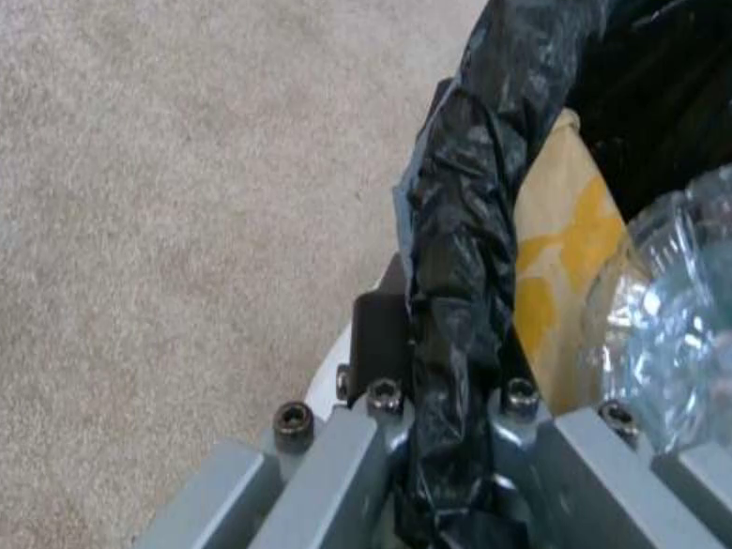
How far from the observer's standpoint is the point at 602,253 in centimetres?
14.5

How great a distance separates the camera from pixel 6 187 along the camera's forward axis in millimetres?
404

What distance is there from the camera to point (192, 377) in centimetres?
42.0

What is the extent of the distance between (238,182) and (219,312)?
4.76 inches

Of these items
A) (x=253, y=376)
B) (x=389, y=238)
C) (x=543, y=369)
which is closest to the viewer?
(x=543, y=369)

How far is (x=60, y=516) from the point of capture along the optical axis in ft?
1.128

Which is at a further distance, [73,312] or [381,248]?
[381,248]

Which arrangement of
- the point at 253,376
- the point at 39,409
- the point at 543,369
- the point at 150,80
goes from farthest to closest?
the point at 150,80 → the point at 253,376 → the point at 39,409 → the point at 543,369

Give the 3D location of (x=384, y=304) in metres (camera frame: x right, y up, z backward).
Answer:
(0.005, -0.006, -0.117)

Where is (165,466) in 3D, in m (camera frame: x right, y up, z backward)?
(-0.168, -0.121, -0.385)

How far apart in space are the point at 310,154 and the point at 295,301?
15.4 cm

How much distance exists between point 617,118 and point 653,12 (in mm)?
34

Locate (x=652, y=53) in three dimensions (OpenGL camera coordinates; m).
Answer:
(0.102, 0.059, -0.159)

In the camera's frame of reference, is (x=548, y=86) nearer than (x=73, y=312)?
Yes

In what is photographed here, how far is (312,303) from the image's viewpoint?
0.502m

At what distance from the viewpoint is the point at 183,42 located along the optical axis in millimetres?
541

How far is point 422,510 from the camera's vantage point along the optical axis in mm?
86

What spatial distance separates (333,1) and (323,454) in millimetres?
698

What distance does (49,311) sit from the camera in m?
0.387

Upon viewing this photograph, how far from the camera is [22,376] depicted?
1.189ft

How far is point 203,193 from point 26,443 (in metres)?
0.228

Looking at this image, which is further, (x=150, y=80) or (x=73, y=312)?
(x=150, y=80)
